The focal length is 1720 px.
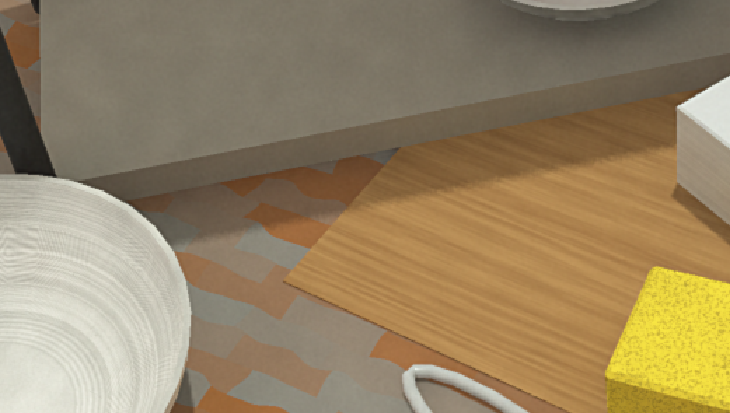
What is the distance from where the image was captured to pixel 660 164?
0.74 meters

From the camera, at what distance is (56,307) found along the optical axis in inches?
28.32

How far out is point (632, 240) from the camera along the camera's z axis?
2.337ft

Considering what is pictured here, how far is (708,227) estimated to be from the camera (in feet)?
2.33

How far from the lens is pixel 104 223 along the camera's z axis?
2.331ft

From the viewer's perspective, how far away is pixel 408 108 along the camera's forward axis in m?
0.76

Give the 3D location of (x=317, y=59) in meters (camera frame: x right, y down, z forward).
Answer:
(-0.022, -0.067, 0.789)

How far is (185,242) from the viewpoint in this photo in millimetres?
747

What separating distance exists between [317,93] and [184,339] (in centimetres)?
16.9

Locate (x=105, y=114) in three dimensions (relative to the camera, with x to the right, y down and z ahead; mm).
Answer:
(-118, -42, 783)

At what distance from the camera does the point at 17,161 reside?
0.73 meters

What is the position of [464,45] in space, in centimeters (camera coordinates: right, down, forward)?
(4.5, -7.3, 78.2)

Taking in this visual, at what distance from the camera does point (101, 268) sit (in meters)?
0.71
